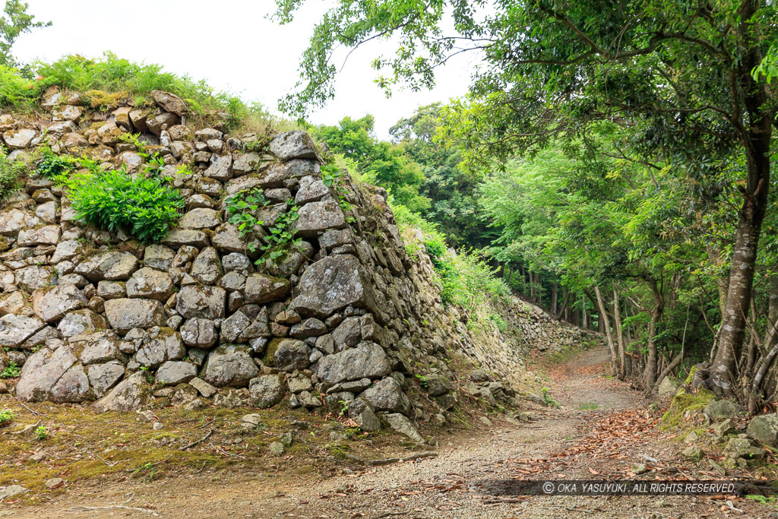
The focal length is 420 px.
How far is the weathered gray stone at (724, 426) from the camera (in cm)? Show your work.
Edge pixels: (714, 433), (734, 423)
Real size: about 24.3 cm
Size in the image = sqrt((734 - 714)^2 + (433 - 423)^2) = 22 px
Depth = focal length * real size / size in the image = 420 * 24.3 / 22 = 463.9 cm
